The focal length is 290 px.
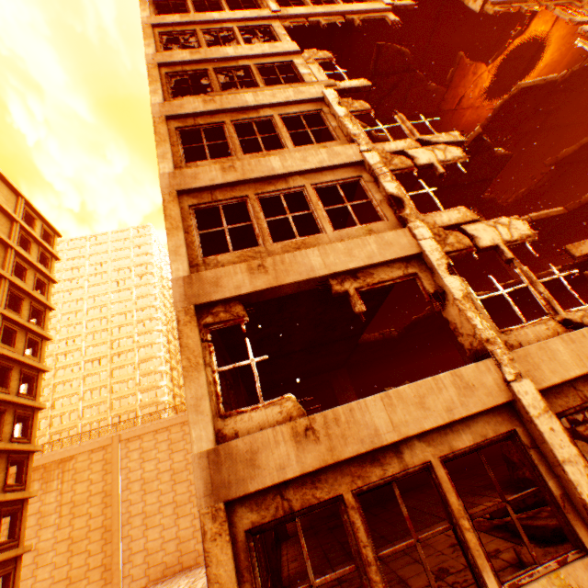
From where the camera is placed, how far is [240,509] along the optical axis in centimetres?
391

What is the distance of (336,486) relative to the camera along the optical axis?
409 centimetres

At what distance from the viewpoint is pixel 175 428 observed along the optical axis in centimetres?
4469

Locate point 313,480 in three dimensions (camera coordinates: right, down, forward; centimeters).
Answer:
(28, 261, 411)

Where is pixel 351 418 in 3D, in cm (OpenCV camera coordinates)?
(86, 187, 441)

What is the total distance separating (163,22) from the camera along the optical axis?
10883 millimetres

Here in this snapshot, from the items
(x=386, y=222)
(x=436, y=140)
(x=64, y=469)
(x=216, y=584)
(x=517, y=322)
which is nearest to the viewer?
(x=216, y=584)

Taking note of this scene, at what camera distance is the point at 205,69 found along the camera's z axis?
957 cm

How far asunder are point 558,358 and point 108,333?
233 feet

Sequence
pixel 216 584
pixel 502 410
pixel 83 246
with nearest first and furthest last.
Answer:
pixel 216 584 → pixel 502 410 → pixel 83 246

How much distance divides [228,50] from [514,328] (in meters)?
11.8

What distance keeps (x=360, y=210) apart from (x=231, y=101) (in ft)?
25.6

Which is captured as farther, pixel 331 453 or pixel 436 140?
pixel 436 140

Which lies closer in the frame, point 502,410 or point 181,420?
point 502,410

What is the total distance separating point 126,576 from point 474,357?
170 ft

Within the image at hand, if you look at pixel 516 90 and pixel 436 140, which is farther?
pixel 516 90

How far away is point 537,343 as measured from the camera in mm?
5148

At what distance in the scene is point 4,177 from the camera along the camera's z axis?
2491 cm

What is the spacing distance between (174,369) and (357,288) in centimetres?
6820

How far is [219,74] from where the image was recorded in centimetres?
1028

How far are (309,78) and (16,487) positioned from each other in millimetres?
28919

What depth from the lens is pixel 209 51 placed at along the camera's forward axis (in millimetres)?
9906

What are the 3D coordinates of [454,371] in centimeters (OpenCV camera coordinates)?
(263, 128, 483)
